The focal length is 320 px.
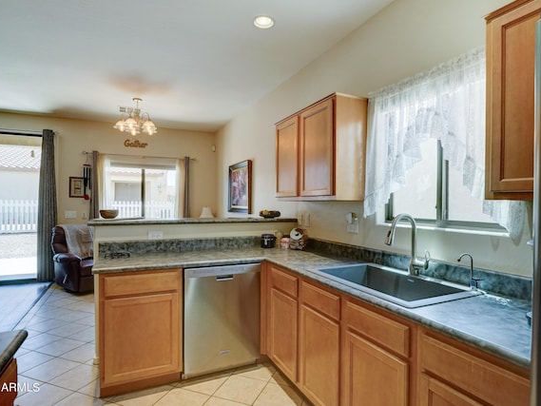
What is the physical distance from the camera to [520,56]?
1151mm

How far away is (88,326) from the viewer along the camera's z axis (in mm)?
3362

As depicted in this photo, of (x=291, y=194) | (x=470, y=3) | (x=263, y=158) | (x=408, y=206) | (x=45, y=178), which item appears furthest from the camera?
(x=45, y=178)

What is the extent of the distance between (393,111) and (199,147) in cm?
461

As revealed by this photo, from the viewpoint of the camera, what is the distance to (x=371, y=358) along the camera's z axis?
4.86 ft

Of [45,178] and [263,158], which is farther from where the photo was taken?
[45,178]

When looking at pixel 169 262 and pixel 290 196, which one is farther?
pixel 290 196

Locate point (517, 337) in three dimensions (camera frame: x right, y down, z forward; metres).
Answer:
(0.81, 0.44, 1.02)

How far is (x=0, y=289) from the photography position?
472cm

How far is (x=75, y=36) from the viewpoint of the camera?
2672 mm

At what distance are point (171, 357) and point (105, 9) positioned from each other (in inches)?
100

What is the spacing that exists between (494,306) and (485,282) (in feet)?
0.82

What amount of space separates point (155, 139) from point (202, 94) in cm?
211

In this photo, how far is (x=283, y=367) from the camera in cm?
226

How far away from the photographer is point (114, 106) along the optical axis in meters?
4.58

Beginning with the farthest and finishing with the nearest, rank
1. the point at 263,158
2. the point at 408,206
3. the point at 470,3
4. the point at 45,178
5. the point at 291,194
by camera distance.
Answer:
the point at 45,178 > the point at 263,158 > the point at 291,194 > the point at 408,206 > the point at 470,3

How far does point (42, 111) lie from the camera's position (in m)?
4.93

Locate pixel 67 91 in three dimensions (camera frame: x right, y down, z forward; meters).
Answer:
(-2.55, -1.39, 4.01)

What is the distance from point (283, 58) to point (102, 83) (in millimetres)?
2183

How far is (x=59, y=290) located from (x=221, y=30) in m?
4.33

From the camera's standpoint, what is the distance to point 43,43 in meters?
2.80

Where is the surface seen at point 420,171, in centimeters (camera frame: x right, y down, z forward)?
(98, -21, 206)
